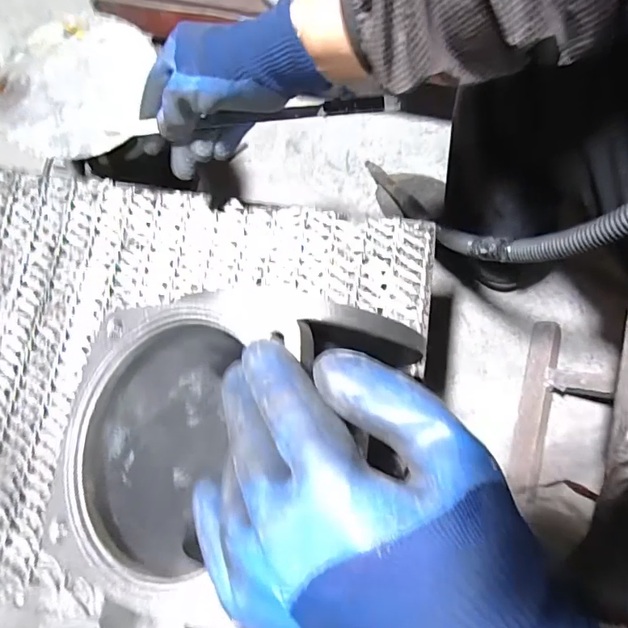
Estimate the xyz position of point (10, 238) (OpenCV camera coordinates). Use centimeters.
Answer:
(-30.2, -7.6, 46.8)

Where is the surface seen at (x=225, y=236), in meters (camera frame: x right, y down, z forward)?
(-0.089, -0.077, 0.468)

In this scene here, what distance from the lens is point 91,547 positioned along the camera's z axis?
24.6 centimetres

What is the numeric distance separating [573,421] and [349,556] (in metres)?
0.580

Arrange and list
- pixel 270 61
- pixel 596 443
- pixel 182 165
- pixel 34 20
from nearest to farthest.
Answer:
pixel 270 61 → pixel 182 165 → pixel 596 443 → pixel 34 20

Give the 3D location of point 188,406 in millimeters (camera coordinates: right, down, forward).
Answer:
(-90, 66, 336)

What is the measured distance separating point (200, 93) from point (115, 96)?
18.3 centimetres

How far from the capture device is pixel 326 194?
2.304 ft

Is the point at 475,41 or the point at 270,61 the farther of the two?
the point at 270,61

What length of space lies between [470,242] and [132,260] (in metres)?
0.340

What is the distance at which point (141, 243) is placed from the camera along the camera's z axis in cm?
46.7

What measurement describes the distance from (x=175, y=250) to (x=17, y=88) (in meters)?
0.217

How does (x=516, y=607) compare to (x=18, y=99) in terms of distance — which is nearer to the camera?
(x=516, y=607)

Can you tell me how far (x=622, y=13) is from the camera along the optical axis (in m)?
0.240

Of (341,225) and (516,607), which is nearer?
(516,607)

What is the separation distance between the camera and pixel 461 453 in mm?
164

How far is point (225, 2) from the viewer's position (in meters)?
0.642

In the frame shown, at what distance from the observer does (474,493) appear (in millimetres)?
157

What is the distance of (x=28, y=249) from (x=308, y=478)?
432 millimetres

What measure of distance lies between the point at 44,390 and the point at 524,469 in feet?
1.732

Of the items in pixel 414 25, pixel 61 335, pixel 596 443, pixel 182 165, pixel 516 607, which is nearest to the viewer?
pixel 516 607

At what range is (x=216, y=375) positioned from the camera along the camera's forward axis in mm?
347

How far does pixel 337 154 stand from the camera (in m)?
0.725
